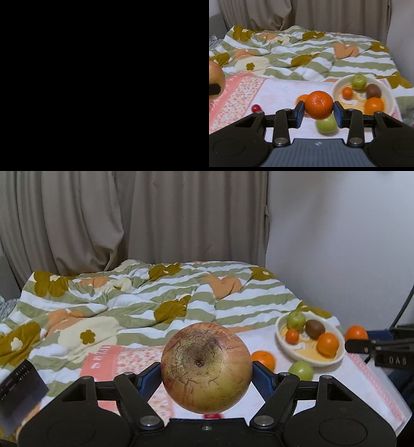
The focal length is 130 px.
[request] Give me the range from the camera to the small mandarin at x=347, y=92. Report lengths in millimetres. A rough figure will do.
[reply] 369
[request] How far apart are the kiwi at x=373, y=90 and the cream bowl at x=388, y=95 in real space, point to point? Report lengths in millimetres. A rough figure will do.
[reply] 63
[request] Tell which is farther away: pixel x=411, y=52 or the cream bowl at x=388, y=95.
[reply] pixel x=411, y=52
